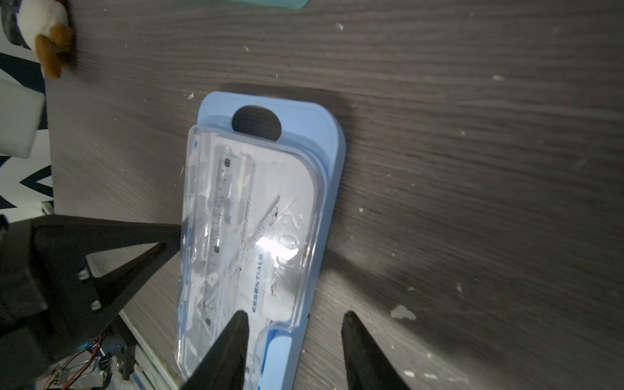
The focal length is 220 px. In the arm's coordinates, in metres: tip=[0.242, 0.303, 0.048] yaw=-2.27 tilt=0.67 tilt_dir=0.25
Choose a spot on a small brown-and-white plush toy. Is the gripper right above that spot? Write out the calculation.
Small brown-and-white plush toy: pixel (44, 20)
Spot straight below the gripper: (336, 286)
Gap right in the picture ≈ -0.369 m
Gap up in the picture ≈ 0.233 m
Picture right, in the arm's axes = (cos(yaw), sin(yaw)) = (cos(-2.27), sin(-2.27)) = (-0.644, -0.765)
Picture up, in the arm's axes = (-sin(yaw), cos(yaw)) = (0.765, -0.644)
Move = gap right × picture right + gap up × picture up = -0.369 × (-0.644, -0.765) + 0.233 × (0.765, -0.644) = (0.416, 0.132) m
New position = tip + move = (0.242, 0.303) + (0.416, 0.132) = (0.658, 0.435) m
Length of the move = √(0.416² + 0.132²) = 0.436 m
Lined up (within 0.02 m)? 0.436 ≥ 0.02, so no
